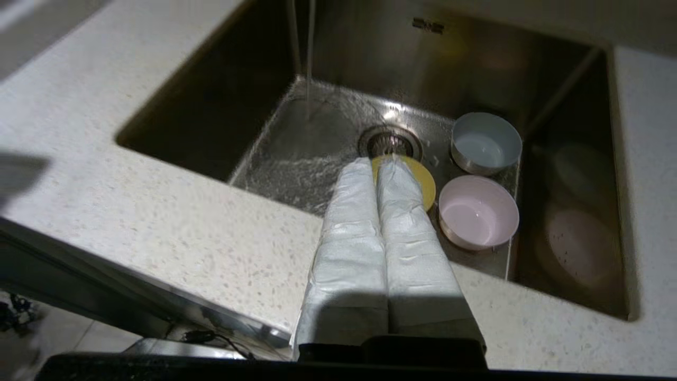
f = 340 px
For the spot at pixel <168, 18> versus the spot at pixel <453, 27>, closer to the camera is the spot at pixel <168, 18>.
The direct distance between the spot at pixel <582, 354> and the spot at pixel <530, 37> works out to 17 in.
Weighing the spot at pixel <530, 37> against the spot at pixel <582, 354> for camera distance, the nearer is the spot at pixel <582, 354>.
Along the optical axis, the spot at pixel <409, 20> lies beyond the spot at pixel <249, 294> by 11 in.
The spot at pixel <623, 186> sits 13 in from the camera.
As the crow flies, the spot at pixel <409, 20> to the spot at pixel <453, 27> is 3 in.
